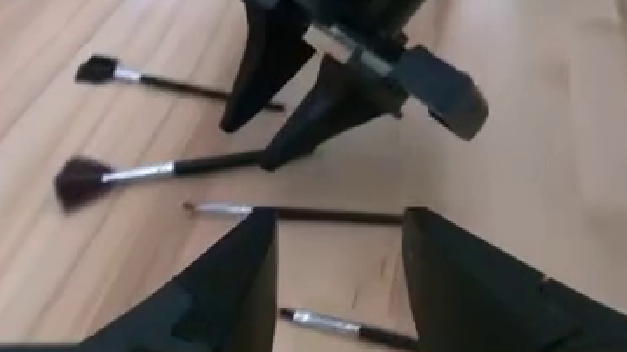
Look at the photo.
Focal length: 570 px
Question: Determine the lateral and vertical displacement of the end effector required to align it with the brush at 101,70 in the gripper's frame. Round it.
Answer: The alignment correction needed for the brush at 101,70 in the gripper's own frame is 0.15 metres to the left and 0.04 metres down.

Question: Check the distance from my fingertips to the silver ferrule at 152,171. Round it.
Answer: 0.24 metres away.

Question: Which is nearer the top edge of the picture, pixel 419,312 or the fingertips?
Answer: The fingertips are nearer the top of the picture than pixel 419,312.

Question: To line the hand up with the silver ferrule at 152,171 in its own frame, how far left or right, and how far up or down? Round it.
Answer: You'd move 0.09 metres to the left and 0.08 metres down.

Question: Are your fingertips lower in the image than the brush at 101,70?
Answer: Yes.

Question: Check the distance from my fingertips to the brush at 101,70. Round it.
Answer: 0.33 metres away.

